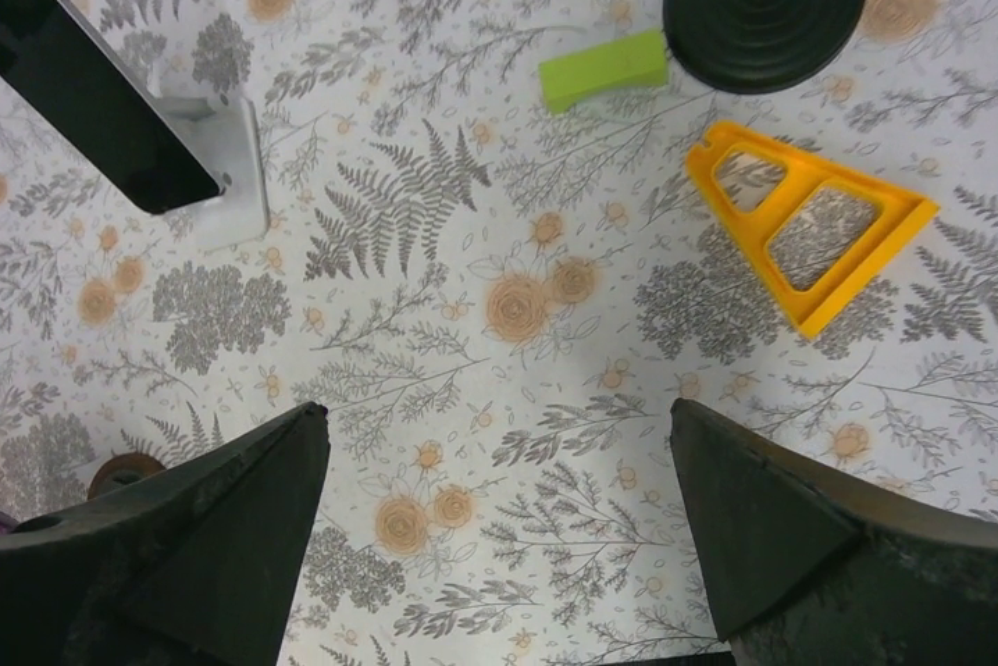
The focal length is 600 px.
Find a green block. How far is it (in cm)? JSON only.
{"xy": [624, 63], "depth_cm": 35.9}
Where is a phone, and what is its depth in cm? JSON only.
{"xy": [35, 41], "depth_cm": 32.3}
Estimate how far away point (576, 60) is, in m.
0.366
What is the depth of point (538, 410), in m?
0.395
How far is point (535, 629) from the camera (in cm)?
39.3
